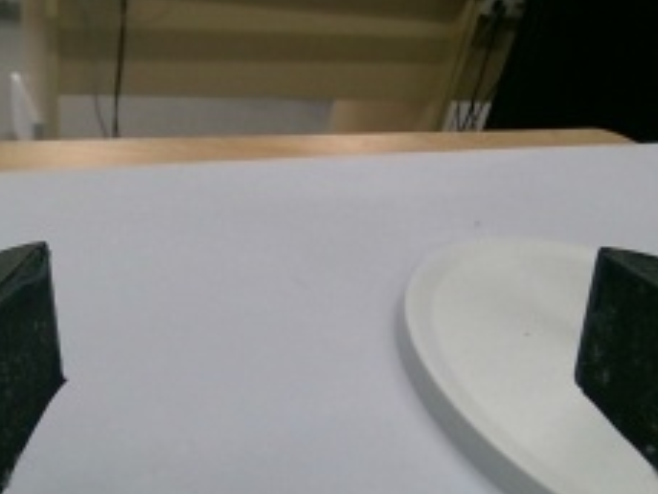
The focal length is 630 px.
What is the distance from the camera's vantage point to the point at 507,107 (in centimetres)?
158.3

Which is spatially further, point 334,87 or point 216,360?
point 334,87

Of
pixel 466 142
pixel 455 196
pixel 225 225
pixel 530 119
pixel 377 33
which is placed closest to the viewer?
pixel 225 225

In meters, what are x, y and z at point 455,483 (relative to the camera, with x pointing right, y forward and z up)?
(0.042, 0.212, -0.080)

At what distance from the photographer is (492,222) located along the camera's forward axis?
40.3cm

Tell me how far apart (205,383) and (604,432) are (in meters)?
0.147

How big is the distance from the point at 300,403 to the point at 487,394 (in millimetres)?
70

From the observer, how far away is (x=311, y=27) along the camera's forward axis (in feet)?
5.439

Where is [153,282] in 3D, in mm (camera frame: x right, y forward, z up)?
(-79, 273, -16)

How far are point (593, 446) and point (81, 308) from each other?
20.0cm

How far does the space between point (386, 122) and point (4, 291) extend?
2175 mm

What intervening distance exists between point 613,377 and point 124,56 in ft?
4.949

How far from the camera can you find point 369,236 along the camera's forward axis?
1.161 feet

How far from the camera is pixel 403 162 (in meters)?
0.464

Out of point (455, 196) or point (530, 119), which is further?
point (530, 119)

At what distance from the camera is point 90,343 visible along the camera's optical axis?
0.754ft

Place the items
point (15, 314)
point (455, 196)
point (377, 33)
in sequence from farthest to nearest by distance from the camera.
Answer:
1. point (377, 33)
2. point (455, 196)
3. point (15, 314)

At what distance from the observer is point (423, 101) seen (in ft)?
6.569

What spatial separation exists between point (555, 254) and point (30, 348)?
318 mm

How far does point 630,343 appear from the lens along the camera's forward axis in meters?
0.098

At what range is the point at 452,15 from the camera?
6.157 ft

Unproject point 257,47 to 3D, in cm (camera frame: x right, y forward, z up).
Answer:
(-18.8, 160.4, 51.1)

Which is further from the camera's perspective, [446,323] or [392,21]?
[392,21]
